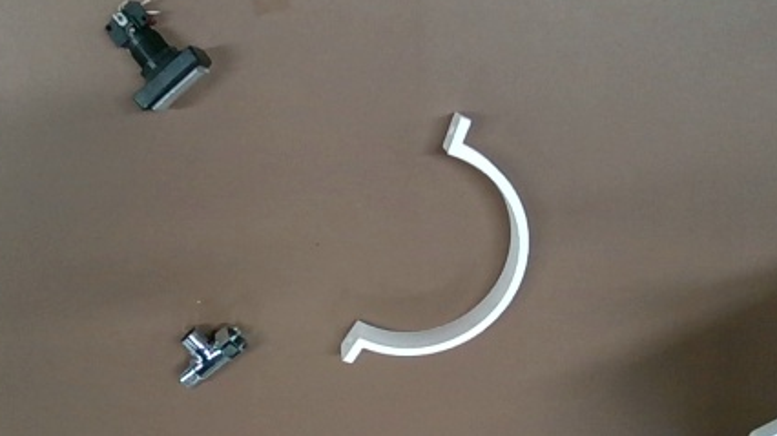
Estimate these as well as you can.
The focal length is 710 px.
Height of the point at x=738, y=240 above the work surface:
0.0 in
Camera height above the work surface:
19.4 in
